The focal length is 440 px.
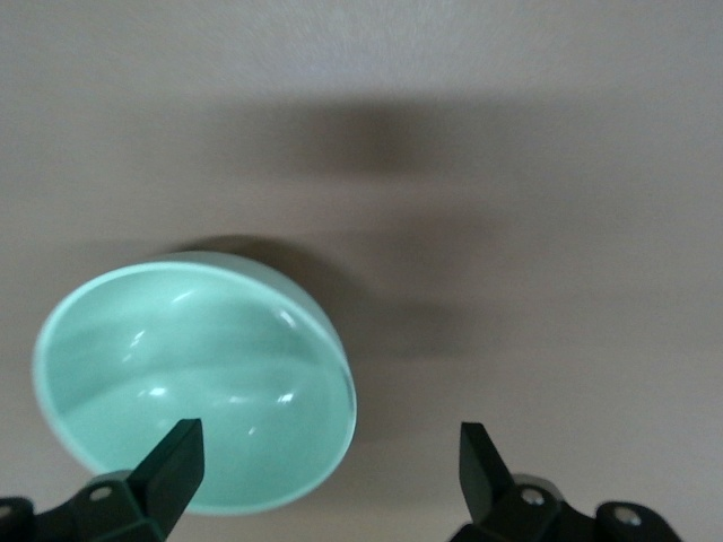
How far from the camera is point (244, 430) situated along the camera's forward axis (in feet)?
0.76

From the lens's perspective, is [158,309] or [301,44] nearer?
[301,44]

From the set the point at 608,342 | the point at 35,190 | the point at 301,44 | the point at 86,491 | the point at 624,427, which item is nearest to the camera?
the point at 86,491

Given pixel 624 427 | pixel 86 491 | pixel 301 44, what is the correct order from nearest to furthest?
pixel 86 491 → pixel 301 44 → pixel 624 427

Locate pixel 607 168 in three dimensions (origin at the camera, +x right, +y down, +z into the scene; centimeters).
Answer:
(11.1, -4.7, 19.7)

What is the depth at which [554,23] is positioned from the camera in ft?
0.57

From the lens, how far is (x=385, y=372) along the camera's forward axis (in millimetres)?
244

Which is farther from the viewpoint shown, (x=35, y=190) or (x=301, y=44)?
(x=35, y=190)

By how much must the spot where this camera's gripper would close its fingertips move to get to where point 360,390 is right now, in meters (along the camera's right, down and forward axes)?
(0.009, 0.007, 0.085)

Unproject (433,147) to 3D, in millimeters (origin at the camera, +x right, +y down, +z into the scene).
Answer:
(31, -56, 195)

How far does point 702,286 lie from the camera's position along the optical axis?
0.22m

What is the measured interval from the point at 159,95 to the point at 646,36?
0.20 meters

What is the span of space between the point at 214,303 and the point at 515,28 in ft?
0.60

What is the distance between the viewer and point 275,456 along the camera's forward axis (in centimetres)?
22.2

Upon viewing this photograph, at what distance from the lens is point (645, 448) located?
264 millimetres

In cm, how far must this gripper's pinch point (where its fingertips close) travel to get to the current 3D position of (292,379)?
7.2

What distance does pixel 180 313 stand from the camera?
21.9cm

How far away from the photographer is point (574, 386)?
0.808 feet

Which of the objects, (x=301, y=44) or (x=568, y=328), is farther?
(x=568, y=328)

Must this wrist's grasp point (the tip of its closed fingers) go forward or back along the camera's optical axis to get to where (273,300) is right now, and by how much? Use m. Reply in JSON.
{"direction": "forward", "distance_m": 0.053}

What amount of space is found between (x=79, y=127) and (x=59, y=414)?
12.8cm

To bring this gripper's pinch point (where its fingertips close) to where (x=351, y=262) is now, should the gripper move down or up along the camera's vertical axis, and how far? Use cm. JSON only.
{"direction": "up", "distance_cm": 6.5}

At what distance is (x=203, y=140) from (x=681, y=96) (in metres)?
0.21

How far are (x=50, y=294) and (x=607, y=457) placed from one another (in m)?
0.33

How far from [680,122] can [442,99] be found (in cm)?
10.5

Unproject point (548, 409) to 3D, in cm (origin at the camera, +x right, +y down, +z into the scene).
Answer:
(10.7, 8.0, 25.3)

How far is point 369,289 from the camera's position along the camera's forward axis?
22.3 cm
